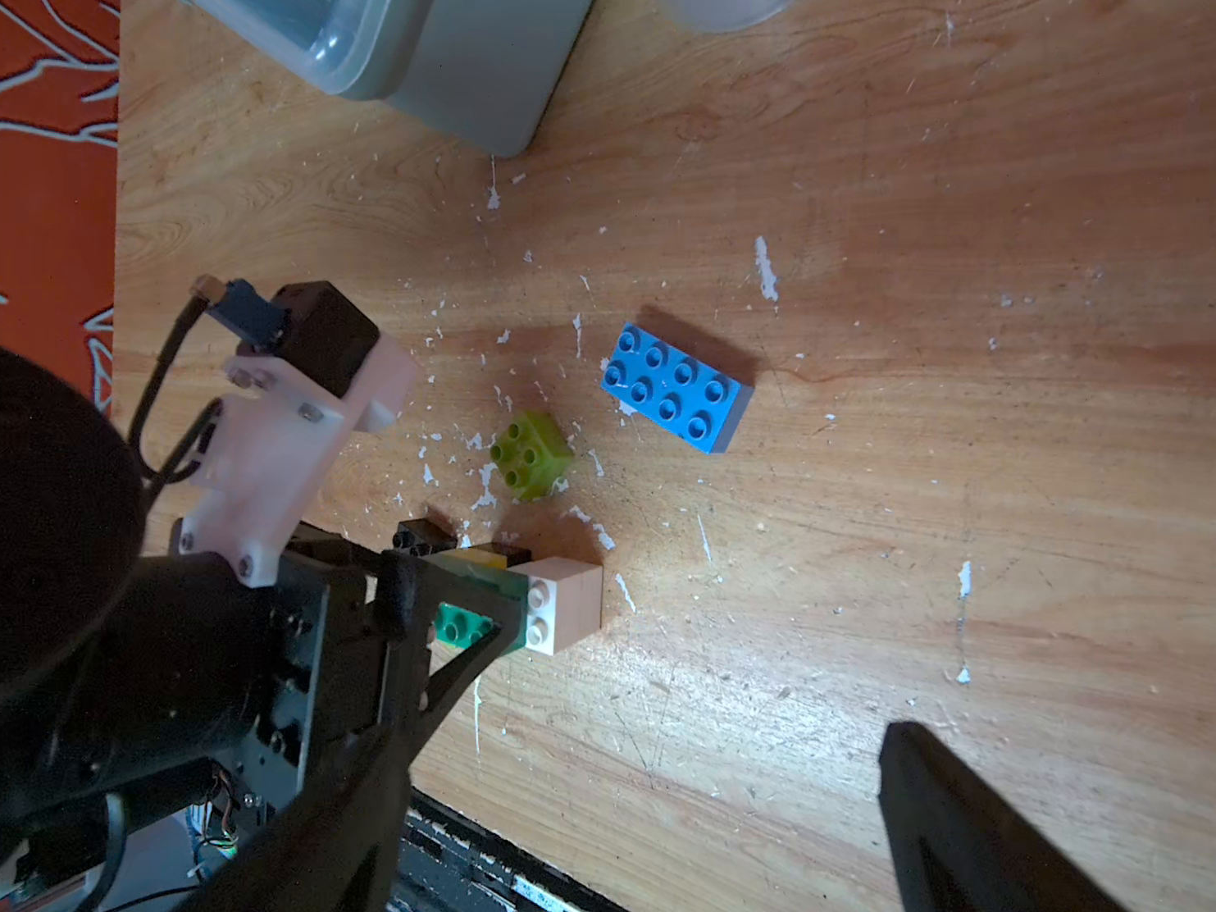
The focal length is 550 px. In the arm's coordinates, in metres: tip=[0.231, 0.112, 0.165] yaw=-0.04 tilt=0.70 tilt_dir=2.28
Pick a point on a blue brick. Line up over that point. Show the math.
Blue brick: pixel (676, 388)
Going straight down, the gripper lands at: (829, 585)
Gap right in the image ~ -0.061 m
Gap up in the image ~ 0.078 m
Image right, in the arm's axes = (cos(yaw), sin(yaw)) = (cos(-0.04), sin(-0.04)) = (0.999, -0.040)
Image up, in the arm's axes = (-sin(yaw), cos(yaw)) = (0.040, 0.999)
Move = gap right * image right + gap up * image up = -0.061 * (0.999, -0.040) + 0.078 * (0.040, 0.999) = (-0.058, 0.080) m
Goal = tip + move = (0.231, 0.112) + (-0.058, 0.080) = (0.173, 0.192) m
Length of the move = sqrt((-0.058)**2 + 0.080**2) = 0.099 m
Lined up to begin with (within 0.02 m)? 0.099 >= 0.02, so no
